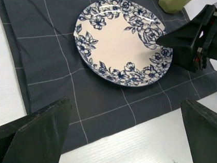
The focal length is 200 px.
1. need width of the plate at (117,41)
approx. 21.6 cm
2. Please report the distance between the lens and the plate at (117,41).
approx. 43.5 cm
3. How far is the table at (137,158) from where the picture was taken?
approx. 36.4 cm
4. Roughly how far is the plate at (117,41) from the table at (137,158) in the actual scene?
approx. 23.8 cm
